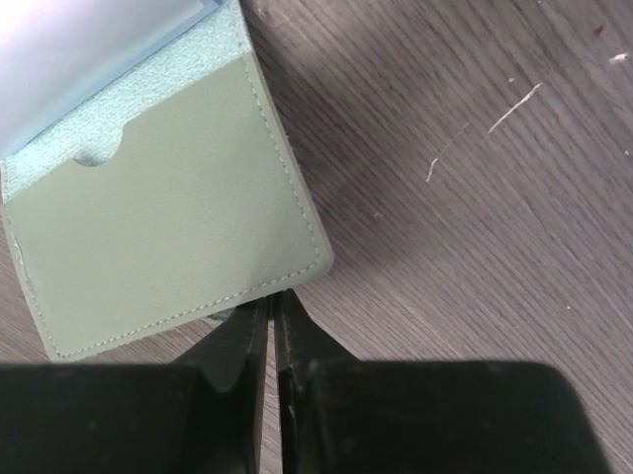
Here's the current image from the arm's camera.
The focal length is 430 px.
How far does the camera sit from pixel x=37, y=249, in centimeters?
The camera is 12.7 cm from pixel x=37, y=249.
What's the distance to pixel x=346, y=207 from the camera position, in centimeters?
Approximately 14.2 cm.
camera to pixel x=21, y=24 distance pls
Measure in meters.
About 0.092 m.
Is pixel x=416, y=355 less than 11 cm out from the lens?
no
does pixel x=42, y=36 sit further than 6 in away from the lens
no
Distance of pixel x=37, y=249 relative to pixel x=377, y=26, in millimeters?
I get 120 mm.
